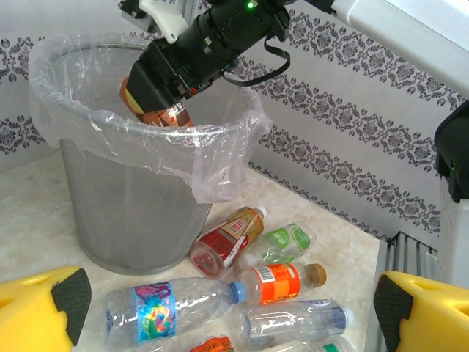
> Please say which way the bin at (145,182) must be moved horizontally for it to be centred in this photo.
right
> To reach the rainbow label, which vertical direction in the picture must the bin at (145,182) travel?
down
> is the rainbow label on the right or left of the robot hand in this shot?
left
